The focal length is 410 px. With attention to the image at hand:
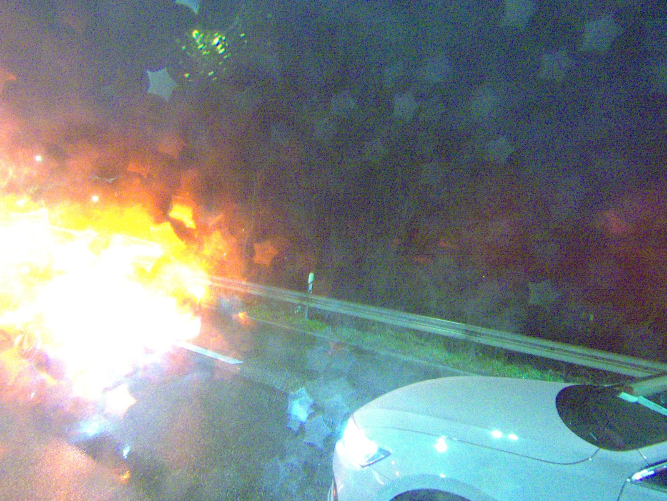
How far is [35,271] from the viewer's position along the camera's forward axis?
175 inches

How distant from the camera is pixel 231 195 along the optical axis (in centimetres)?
1669

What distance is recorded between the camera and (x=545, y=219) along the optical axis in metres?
24.0

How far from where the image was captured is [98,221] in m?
23.0

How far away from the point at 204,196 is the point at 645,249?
15837 millimetres

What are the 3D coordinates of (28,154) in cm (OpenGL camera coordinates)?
(-2414, 727, -3254)

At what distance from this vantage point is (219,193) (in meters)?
17.6

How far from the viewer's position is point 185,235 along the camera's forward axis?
2264 centimetres

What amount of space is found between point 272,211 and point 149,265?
13121 millimetres

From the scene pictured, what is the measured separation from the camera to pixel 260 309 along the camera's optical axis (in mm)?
11132

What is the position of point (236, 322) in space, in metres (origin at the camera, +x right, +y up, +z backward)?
(-2.23, -1.58, -9.37)

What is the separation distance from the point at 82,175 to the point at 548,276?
3679cm

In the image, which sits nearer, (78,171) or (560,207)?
(560,207)

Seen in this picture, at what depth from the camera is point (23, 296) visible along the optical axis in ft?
15.1

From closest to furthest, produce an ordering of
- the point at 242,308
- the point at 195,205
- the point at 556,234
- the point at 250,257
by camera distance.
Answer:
the point at 242,308 → the point at 250,257 → the point at 195,205 → the point at 556,234

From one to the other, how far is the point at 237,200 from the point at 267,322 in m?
10.3

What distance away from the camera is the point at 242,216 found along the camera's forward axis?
16.1m

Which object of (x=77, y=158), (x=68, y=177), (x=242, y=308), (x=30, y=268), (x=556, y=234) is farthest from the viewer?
(x=68, y=177)

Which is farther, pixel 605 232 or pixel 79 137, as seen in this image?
pixel 79 137

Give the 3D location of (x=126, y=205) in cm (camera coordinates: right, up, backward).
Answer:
(-1130, 235, -2240)

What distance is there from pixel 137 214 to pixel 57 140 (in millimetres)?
17370

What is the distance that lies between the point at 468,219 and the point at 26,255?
1296 cm

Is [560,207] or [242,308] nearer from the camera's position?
[242,308]
